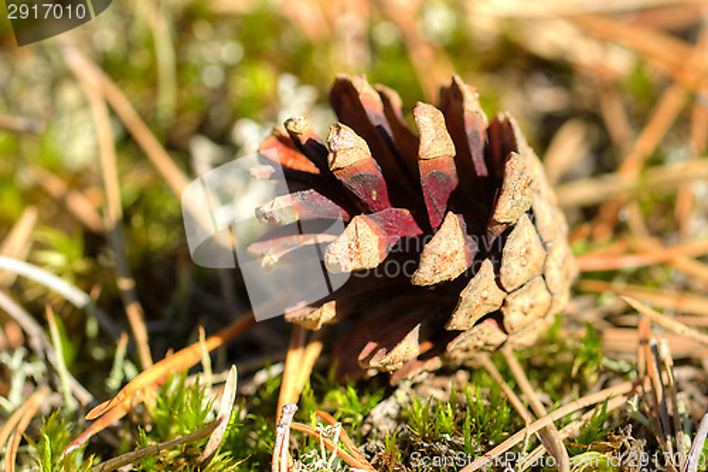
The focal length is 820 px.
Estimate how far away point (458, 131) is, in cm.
10.6
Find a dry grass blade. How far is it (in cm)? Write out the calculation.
Location: (174, 364)
Edges: (87, 417), (252, 316)
Apparent size = √((252 - 87)² + (417 - 316)²) = 193 px
True size ≈ 2.6 cm
Distance from the camera = focal length × true size / apparent size = 820 × 2.6 / 193 = 11.0 cm
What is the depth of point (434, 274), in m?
0.094
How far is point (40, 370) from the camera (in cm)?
11.3
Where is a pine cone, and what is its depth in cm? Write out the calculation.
Location: (424, 227)
Edges: (290, 119), (543, 326)
Apparent size = √((543 - 290)² + (326 - 119)²) = 327 px
True size ≈ 4.0 cm
Distance from the camera = focal length × true size / apparent size = 820 × 4.0 / 327 = 10.0 cm
